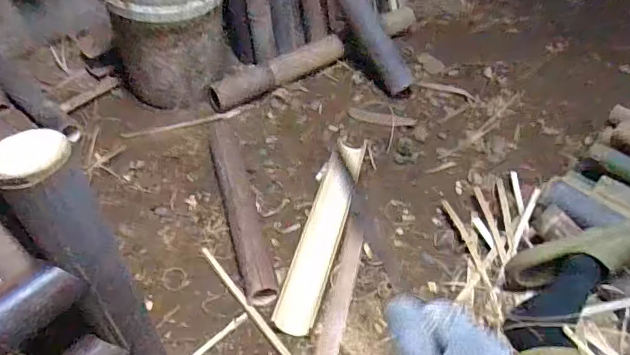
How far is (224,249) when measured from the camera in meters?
0.965

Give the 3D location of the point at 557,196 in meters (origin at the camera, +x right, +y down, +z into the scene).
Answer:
(0.467, 0.037, 0.910)

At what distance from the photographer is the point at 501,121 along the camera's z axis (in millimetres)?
1222

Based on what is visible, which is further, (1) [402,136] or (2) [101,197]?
(1) [402,136]

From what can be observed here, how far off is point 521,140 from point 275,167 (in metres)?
0.608

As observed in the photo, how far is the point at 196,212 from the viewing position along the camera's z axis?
1032mm

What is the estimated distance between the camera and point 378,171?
1095 mm

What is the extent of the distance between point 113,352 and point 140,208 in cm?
40.5

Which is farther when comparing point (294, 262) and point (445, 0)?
point (445, 0)

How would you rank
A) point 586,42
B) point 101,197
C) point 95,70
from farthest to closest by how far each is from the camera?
point 586,42 > point 95,70 > point 101,197

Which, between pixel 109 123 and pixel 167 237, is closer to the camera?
pixel 167 237

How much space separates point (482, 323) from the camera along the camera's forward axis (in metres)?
0.801

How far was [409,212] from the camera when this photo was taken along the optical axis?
1.012 meters

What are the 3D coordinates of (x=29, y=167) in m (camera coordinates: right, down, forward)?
(-0.263, -0.009, 0.437)

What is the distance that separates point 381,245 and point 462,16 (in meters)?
1.082

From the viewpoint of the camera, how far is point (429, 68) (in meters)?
1.404

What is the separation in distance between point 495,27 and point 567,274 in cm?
111.0

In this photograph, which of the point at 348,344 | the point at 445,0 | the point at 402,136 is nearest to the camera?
the point at 348,344

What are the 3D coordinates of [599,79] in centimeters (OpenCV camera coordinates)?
(81.6, -28.1, 135.7)

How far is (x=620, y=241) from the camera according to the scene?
72.2cm

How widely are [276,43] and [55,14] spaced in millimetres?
729

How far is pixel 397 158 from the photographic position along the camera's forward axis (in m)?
1.123

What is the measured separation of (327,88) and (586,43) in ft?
2.835
